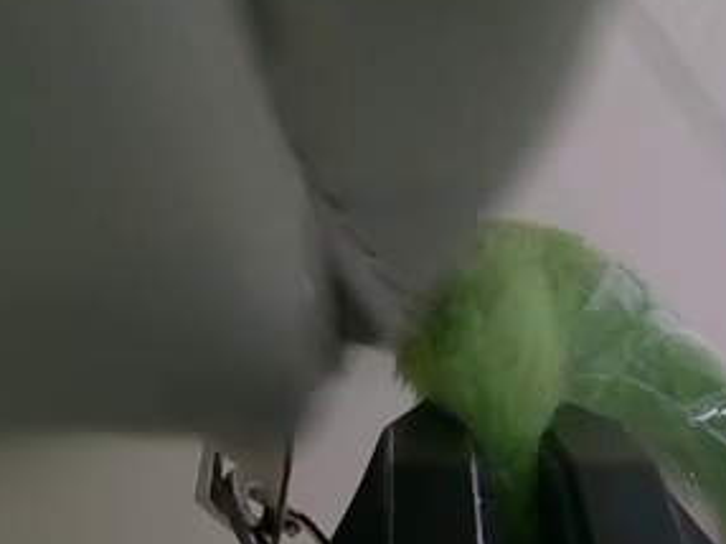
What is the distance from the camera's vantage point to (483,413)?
0.278ft

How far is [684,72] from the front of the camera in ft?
0.79

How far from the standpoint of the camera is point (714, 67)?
9.72 inches

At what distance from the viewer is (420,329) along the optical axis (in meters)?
0.09

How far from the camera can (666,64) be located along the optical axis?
0.24m

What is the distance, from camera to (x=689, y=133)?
235 mm

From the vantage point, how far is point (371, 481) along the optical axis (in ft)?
0.24

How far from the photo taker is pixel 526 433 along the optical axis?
8.4 centimetres

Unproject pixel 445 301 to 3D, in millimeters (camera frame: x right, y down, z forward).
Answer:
(8, 3, 92)

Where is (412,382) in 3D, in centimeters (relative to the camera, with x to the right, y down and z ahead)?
(0.5, 1.0, 9.3)

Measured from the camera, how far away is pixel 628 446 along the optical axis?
0.259 feet
